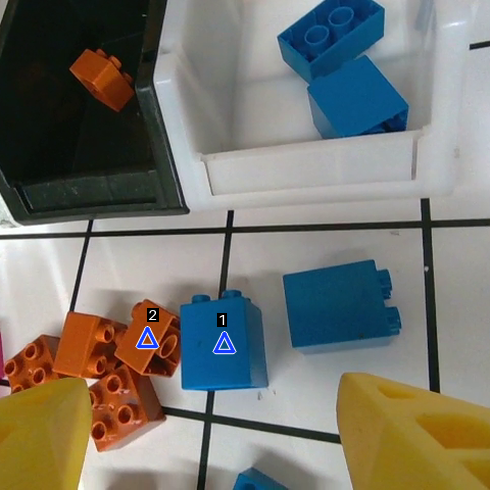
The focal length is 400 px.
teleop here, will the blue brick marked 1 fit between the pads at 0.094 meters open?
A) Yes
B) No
A
